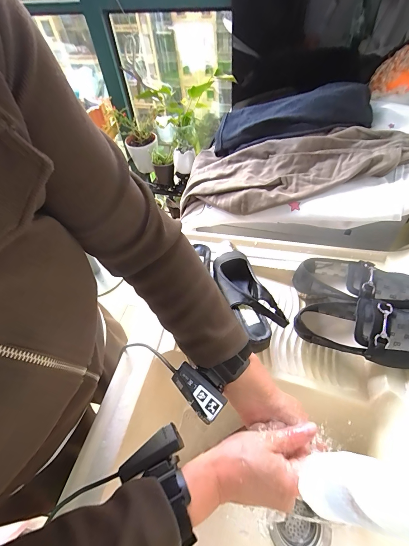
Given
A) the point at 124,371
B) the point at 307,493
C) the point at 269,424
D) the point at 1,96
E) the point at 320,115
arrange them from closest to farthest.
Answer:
the point at 1,96 < the point at 307,493 < the point at 269,424 < the point at 124,371 < the point at 320,115

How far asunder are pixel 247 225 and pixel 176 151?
502 millimetres

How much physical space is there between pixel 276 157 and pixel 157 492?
67.0 cm

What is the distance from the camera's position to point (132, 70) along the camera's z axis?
3.481 ft

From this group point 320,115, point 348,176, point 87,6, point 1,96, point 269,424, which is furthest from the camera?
point 87,6

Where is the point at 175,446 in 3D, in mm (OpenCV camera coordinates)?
(-31, 190, 313)

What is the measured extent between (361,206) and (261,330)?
338 mm

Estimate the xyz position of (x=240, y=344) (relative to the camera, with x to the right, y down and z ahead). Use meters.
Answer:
(0.044, 0.086, 0.339)

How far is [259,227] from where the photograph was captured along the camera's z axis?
70.6cm

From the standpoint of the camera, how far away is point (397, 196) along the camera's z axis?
554mm

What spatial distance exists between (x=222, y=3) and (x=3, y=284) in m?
1.043

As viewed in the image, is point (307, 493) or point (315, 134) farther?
point (315, 134)

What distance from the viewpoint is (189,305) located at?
331mm

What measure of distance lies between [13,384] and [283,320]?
41.1 cm

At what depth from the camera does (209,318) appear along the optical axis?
13.30 inches

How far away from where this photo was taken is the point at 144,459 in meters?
0.311

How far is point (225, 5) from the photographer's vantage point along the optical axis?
0.806 metres

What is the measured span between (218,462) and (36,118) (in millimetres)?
353

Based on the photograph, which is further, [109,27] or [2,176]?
[109,27]

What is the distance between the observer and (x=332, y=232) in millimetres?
658

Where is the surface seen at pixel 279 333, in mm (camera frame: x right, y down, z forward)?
(146, 116, 534)

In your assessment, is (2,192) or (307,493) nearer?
(2,192)

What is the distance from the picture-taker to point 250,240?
2.097 feet
